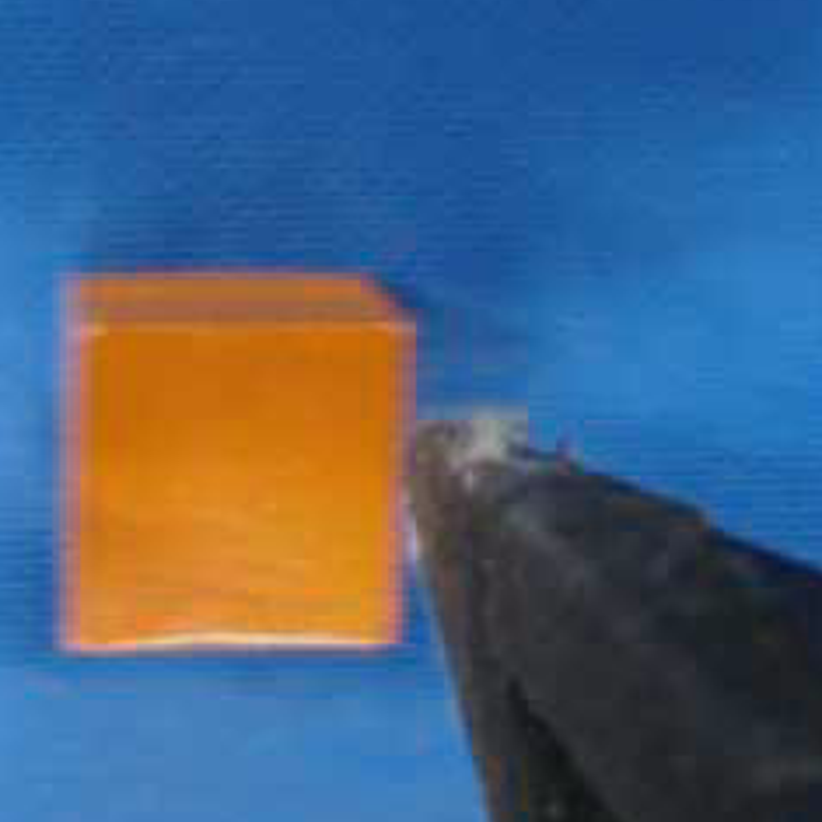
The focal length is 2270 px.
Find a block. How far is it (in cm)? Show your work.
Pixel: (229, 459)
Endpoints: (237, 271), (237, 648)
Size in the image = 648 - 271 = 377 px
Real size: about 3.1 cm
Distance = focal length * real size / size in the image = 2270 * 3.1 / 377 = 18.7 cm
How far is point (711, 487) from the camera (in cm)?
19.6
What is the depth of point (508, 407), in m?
0.194
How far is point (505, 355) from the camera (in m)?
0.193
